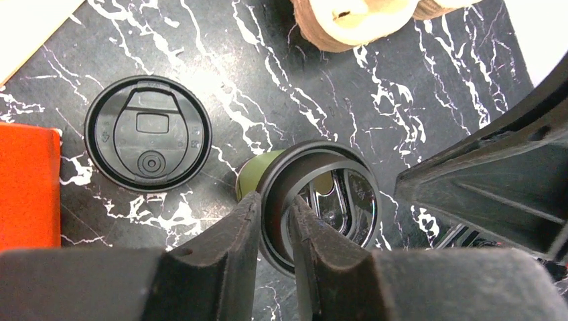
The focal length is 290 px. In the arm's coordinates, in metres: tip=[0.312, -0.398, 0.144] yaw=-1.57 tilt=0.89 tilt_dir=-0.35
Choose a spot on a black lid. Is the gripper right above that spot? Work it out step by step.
Black lid: at (147, 122)
Where the gripper would land: (264, 193)
Error right in the picture ~ -0.061 m
Error up in the picture ~ 0.043 m
Picture right, in the arm's axes = (cos(yaw), sin(yaw)) = (cos(-1.57), sin(-1.57)) = (0.001, -1.000)
Picture up, in the arm's axes = (-sin(yaw), cos(yaw)) = (1.000, 0.001)
Move = error right * picture right + error up * picture up = -0.061 * (0.001, -1.000) + 0.043 * (1.000, 0.001) = (0.043, 0.061) m
Goal = tip + move = (0.312, -0.398) + (0.043, 0.061) = (0.355, -0.337) m
Distance to move = sqrt(0.043**2 + 0.061**2) = 0.075 m
Lined up (within 0.02 m)? 0.075 >= 0.02, so no
